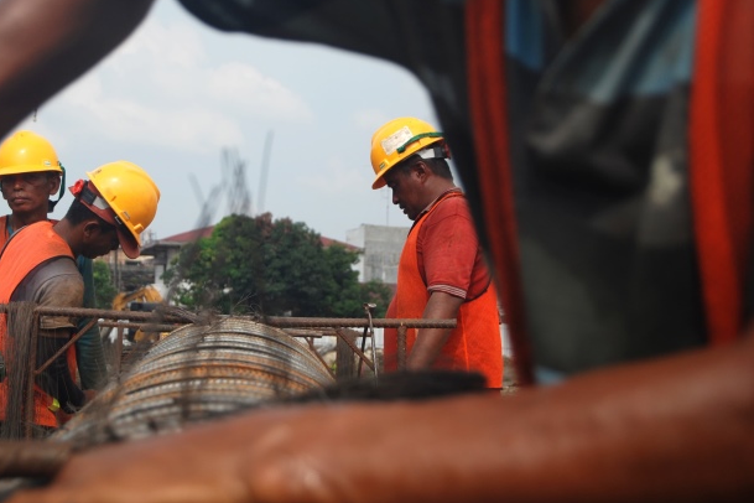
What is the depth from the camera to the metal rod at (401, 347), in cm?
465.2
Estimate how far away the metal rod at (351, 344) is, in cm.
468.8
